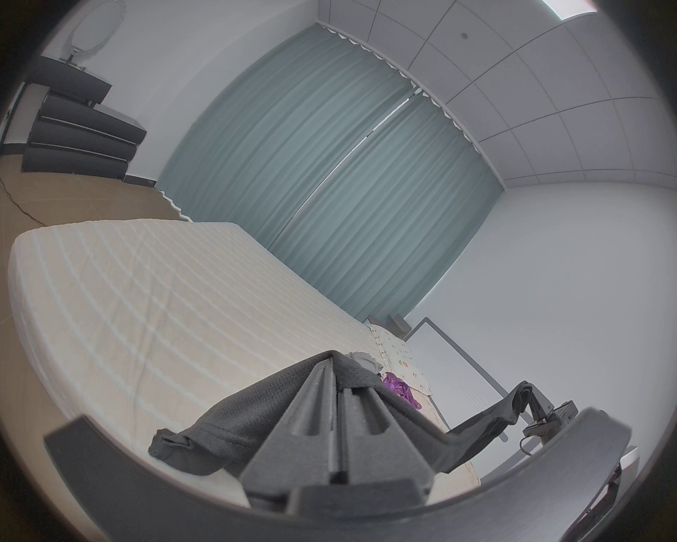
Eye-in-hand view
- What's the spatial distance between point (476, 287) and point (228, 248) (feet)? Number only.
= 6.7
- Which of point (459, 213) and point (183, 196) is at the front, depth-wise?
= point (183, 196)
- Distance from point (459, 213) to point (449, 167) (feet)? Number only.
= 1.8
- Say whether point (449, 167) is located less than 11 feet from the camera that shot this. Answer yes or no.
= Yes
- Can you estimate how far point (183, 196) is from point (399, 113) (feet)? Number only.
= 8.3
